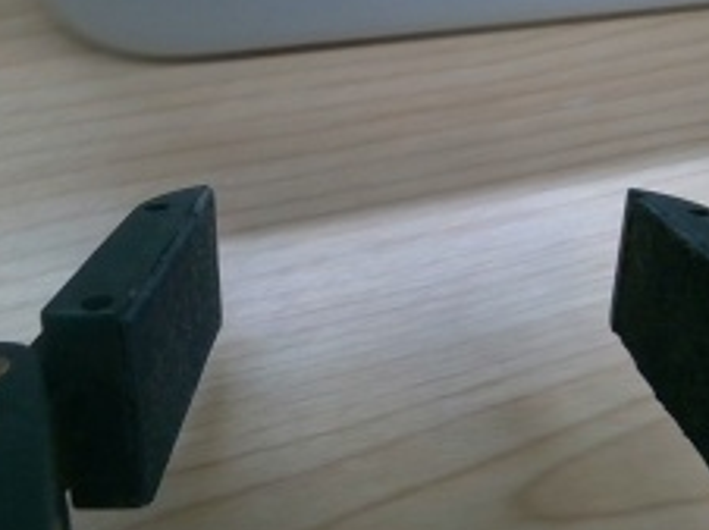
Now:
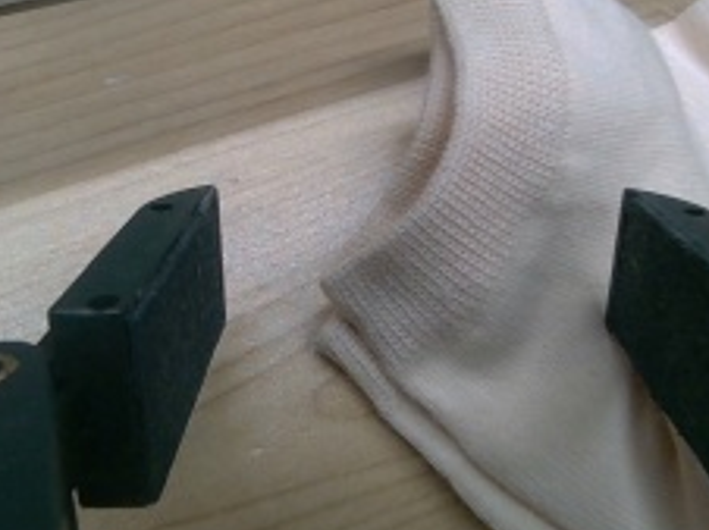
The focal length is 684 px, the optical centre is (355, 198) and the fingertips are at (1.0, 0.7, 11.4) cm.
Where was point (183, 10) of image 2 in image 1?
[619, 49]
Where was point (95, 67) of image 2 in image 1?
[557, 89]
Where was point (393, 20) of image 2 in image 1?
out of view
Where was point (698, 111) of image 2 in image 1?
out of view
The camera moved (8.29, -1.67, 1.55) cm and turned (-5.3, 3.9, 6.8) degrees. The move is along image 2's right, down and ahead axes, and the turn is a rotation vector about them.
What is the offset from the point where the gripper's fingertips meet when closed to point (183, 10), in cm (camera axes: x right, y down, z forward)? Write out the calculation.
In image 1: (619, 49)
Lens distortion: small
Without the rotation = (619, 49) rotated by (5.3, -3.9, -6.8) degrees = (550, -42)
Parallax in x = 550 - 183 = 367 px
Pixels from centre = 550 - 355 = 195 px
Depth = (focal length × move right - pixels from centre × move ahead) / parallax = (684 × 8.29 - 195 × 1.55) / 367 = (5670.36 - 302.25) / 367 = 5368.11 / 367 = 14.6 cm
Right of the camera = (x - centre x) × depth / focal length = (183 - 355) × 14.6 / 684 = -3.7 cm
Down from the camera = (y - centre y) × depth / focal length = (10 - 198) × 14.6 / 684 = -4.0 cm
Offset = (right, down, depth) - fingertips = (-3.7, -4.0, 14.6) - (1.0, 0.7, 11.4) = (-4.7, -4.7, 3.2) cm
If I closed now, would that point be between the fingertips? no
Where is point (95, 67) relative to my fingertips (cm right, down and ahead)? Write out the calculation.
In image 1: (557, 89)
Lens distortion: small
Without the rotation = (557, 89) rotated by (5.3, -3.9, -6.8) degrees = (493, 5)
Parallax in x = 493 - 95 = 398 px
Pixels from centre = 493 - 355 = 138 px
Depth = (focal length × move right - pixels from centre × move ahead) / parallax = (684 × 8.29 - 138 × 1.55) / 398 = (5670.36 - 213.9) / 398 = 5456.46 / 398 = 13.7 cm
Right of the camera = (x - centre x) × depth / focal length = (95 - 355) × 13.7 / 684 = -5.2 cm
Down from the camera = (y - centre y) × depth / focal length = (67 - 198) × 13.7 / 684 = -2.6 cm
Offset = (right, down, depth) - fingertips = (-5.2, -2.6, 13.7) - (1.0, 0.7, 11.4) = (-6.2, -3.3, 2.3) cm
If I closed now, would that point be between the fingertips? no
